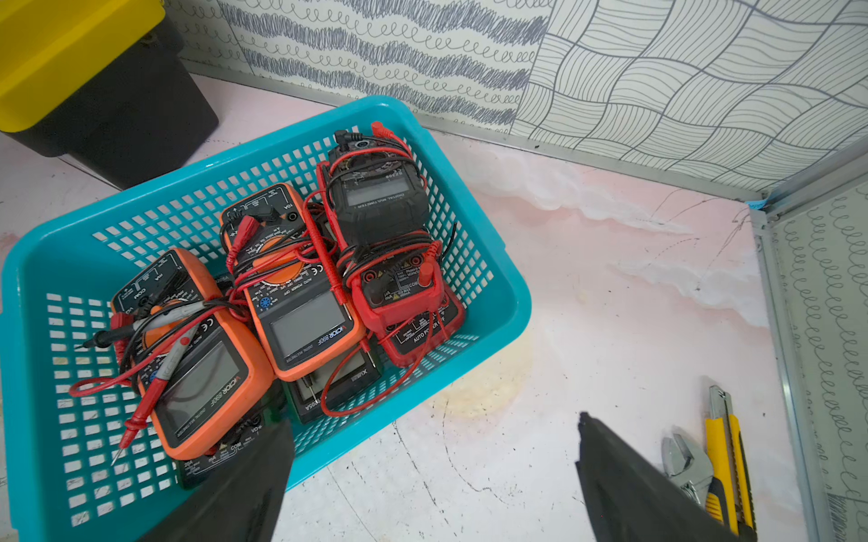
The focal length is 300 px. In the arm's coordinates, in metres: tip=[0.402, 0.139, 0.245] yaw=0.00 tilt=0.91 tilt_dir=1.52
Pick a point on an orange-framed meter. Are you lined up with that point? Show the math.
Orange-framed meter: pixel (308, 328)
Going straight down, the gripper lands at: (416, 426)
Error right in the picture ~ -0.095 m
Error up in the picture ~ 0.070 m
Picture right, in the arm's axes = (cos(yaw), sin(yaw)) = (cos(0.00), sin(0.00)) = (1.000, 0.000)
Picture up, in the arm's axes = (-sin(yaw), cos(yaw)) = (0.000, 1.000)
Move = error right * picture right + error up * picture up = -0.095 * (1.000, 0.000) + 0.070 * (0.000, 1.000) = (-0.095, 0.070) m
Target = tip + move = (0.402, 0.139) + (-0.095, 0.070) = (0.307, 0.209) m
Length of the move = sqrt((-0.095)**2 + 0.070**2) = 0.118 m
Lined up (within 0.02 m)? 0.118 >= 0.02, so no
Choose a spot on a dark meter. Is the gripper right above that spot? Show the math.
Dark meter: pixel (378, 198)
Going straight down, the gripper lands at: (416, 426)
Error right in the picture ~ -0.035 m
Error up in the picture ~ 0.139 m
Picture right, in the arm's axes = (cos(yaw), sin(yaw)) = (cos(0.00), sin(0.00)) = (1.000, 0.000)
Picture up, in the arm's axes = (-sin(yaw), cos(yaw)) = (0.000, 1.000)
Move = error right * picture right + error up * picture up = -0.035 * (1.000, 0.000) + 0.139 * (0.000, 1.000) = (-0.035, 0.139) m
Target = tip + move = (0.402, 0.139) + (-0.035, 0.139) = (0.367, 0.278) m
Length of the move = sqrt((-0.035)**2 + 0.139**2) = 0.143 m
Lined up (within 0.02 m)? 0.143 >= 0.02, so no
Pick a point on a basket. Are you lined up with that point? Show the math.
Basket: pixel (73, 499)
Going straight down, the gripper lands at: (416, 426)
Error right in the picture ~ -0.224 m
Error up in the picture ~ -0.040 m
Picture right, in the arm's axes = (cos(yaw), sin(yaw)) = (cos(0.00), sin(0.00)) = (1.000, 0.000)
Picture up, in the arm's axes = (-sin(yaw), cos(yaw)) = (0.000, 1.000)
Move = error right * picture right + error up * picture up = -0.224 * (1.000, 0.000) + (-0.040) * (0.000, 1.000) = (-0.224, -0.040) m
Target = tip + move = (0.402, 0.139) + (-0.224, -0.040) = (0.178, 0.099) m
Length of the move = sqrt((-0.224)**2 + (-0.040)**2) = 0.228 m
Lined up (within 0.02 m)? 0.228 >= 0.02, so no
